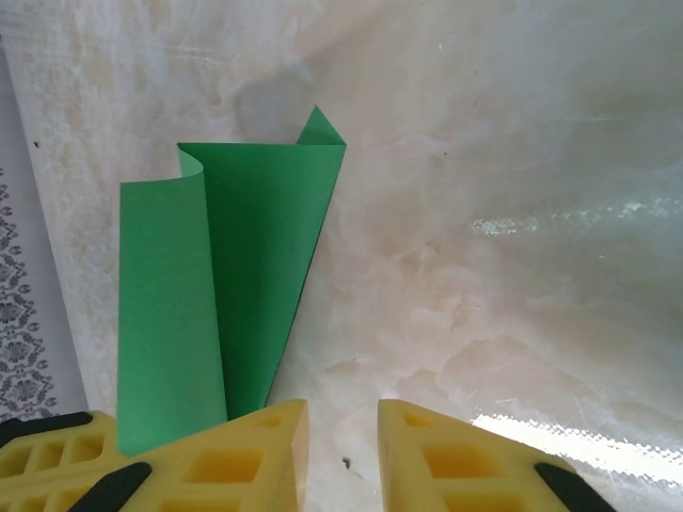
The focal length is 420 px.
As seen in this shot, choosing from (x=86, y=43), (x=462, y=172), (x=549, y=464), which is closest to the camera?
(x=549, y=464)

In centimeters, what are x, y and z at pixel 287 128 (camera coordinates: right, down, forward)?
(-2.2, -5.4, 17.1)

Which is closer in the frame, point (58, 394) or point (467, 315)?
point (467, 315)

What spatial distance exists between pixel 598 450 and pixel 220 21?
21.8 centimetres

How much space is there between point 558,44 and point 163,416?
5.96 inches

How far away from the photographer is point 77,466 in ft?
0.44

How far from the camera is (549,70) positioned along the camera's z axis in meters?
0.10

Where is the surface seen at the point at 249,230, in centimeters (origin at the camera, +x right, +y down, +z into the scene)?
(-3.8, -1.2, 17.3)

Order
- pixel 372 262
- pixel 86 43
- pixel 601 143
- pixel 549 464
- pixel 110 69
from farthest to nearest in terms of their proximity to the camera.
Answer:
pixel 86 43 > pixel 110 69 > pixel 372 262 > pixel 601 143 > pixel 549 464

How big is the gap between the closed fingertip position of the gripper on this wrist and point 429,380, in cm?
5.6

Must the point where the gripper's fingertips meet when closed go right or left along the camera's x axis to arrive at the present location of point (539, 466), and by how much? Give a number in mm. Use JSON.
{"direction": "right", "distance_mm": 29}

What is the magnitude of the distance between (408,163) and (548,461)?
9.2 cm

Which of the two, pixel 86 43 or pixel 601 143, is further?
pixel 86 43

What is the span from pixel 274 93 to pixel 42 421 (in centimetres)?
15.4

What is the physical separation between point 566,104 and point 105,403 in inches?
23.87

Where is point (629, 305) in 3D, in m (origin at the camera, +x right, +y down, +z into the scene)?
(0.066, 0.010, 0.095)

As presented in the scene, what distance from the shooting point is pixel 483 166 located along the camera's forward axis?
11.4 cm

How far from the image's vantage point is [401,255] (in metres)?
0.14

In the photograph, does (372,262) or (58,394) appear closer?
(372,262)

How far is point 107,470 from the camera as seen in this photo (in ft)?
0.43

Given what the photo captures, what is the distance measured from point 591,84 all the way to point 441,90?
39 mm

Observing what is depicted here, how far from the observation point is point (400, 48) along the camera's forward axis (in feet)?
0.41

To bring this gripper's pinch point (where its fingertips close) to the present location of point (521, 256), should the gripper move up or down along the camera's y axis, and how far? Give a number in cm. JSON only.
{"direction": "up", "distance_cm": 3.6}

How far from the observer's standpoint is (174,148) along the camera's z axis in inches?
9.87

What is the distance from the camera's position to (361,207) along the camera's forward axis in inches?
5.90

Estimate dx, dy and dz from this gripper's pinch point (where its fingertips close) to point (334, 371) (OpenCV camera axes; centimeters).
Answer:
(-0.4, 1.2, 8.3)

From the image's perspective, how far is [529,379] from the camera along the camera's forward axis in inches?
4.53
